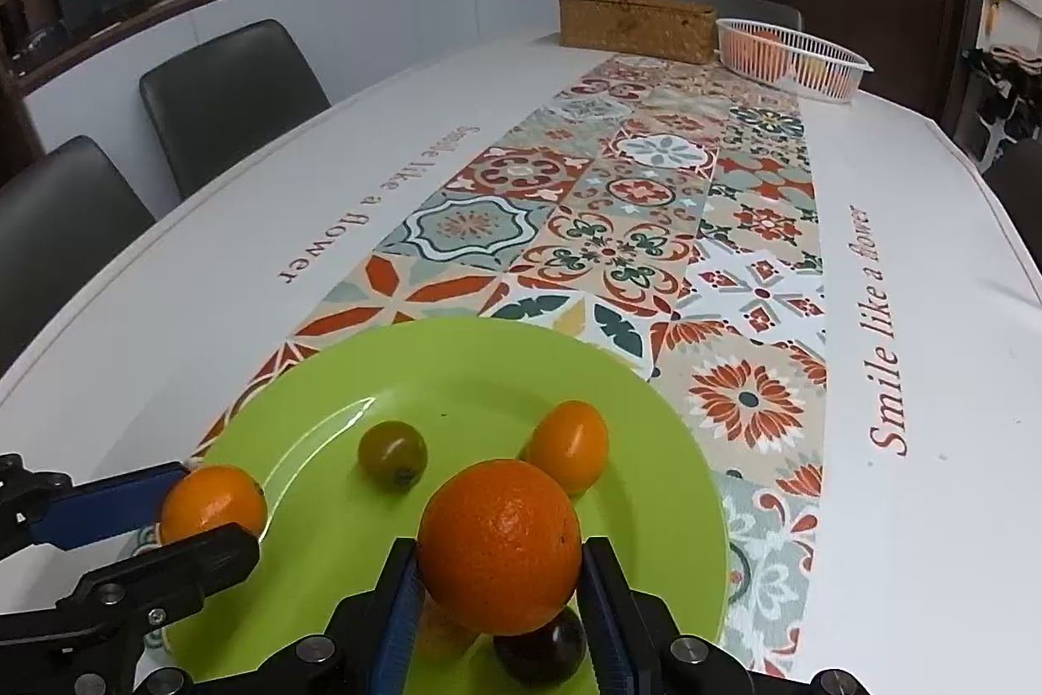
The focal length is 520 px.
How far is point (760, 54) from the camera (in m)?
0.560
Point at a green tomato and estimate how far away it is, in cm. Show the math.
Pixel: (392, 454)
Edges: (374, 486), (410, 425)
Size in pixels = √((410 - 374)² + (486 - 425)²) = 71 px
True size ≈ 2.8 cm
Depth = focal length · true size / size in pixels = 520 · 2.8 / 71 = 20.5 cm
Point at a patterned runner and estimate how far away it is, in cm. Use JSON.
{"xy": [627, 228], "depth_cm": 32.7}
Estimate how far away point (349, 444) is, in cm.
22.2
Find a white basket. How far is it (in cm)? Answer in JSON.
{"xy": [791, 57], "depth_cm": 52.8}
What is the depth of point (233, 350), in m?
0.281
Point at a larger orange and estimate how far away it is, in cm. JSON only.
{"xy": [497, 544], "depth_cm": 10.3}
